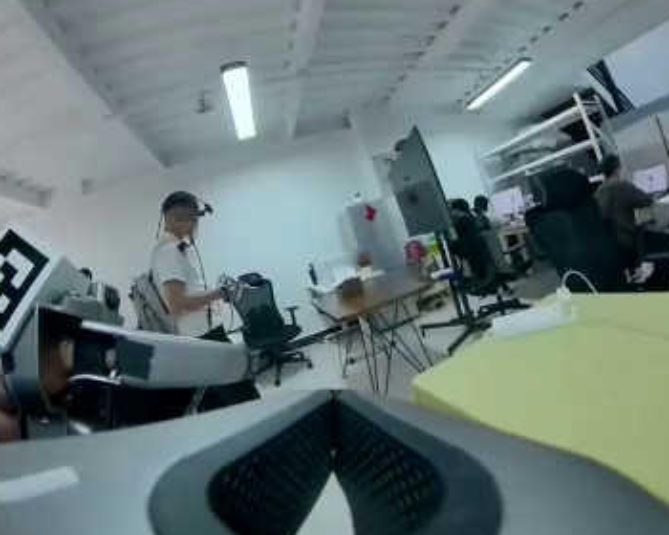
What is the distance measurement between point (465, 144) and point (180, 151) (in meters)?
4.179

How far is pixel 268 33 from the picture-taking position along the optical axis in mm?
1877

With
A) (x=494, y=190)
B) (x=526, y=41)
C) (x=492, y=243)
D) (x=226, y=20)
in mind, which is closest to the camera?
(x=226, y=20)

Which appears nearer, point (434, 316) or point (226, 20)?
point (226, 20)

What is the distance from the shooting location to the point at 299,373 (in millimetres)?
2798

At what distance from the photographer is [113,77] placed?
5.518 feet

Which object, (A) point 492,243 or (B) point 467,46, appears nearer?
(A) point 492,243

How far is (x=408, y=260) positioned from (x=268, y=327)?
1761 mm

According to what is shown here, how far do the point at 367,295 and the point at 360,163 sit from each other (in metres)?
2.482

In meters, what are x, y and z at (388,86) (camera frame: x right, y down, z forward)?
(0.705, -2.338, 3.304)

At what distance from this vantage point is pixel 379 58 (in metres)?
2.630

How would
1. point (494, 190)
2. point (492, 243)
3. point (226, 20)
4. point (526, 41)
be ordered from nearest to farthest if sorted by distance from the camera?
point (226, 20)
point (492, 243)
point (526, 41)
point (494, 190)

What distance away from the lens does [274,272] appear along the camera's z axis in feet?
11.410

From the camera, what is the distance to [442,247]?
8.065 ft

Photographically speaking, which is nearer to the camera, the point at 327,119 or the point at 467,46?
the point at 467,46

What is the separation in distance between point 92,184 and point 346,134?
11.347 ft

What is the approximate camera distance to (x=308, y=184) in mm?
3606

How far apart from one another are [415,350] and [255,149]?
301.5 centimetres

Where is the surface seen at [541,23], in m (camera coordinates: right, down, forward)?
(2.406, -2.782, 2.228)

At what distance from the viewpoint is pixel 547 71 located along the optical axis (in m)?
2.928

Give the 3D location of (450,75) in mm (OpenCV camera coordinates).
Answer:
(1549, -2554, 3229)

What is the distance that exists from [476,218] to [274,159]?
8.368ft

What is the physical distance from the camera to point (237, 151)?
341.8 cm
